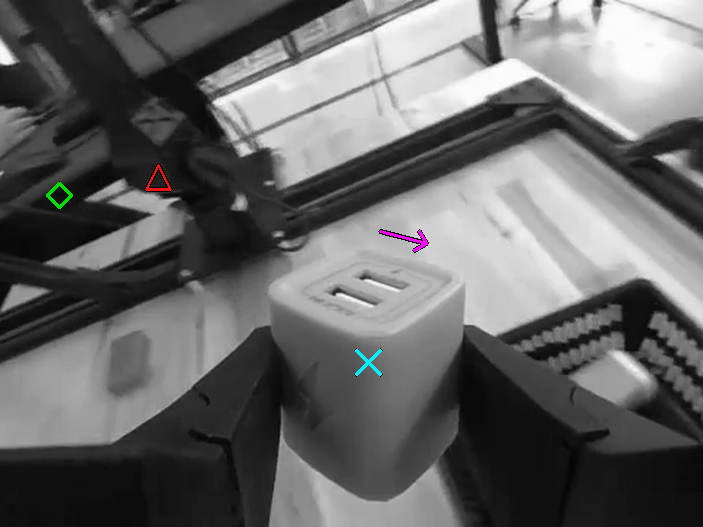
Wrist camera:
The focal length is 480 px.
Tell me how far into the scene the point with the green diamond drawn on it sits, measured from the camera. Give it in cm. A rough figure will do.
74
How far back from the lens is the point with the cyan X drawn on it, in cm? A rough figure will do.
8
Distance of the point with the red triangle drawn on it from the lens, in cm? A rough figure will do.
42
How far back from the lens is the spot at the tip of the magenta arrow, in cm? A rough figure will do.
45
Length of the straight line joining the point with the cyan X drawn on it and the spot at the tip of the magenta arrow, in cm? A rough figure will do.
37
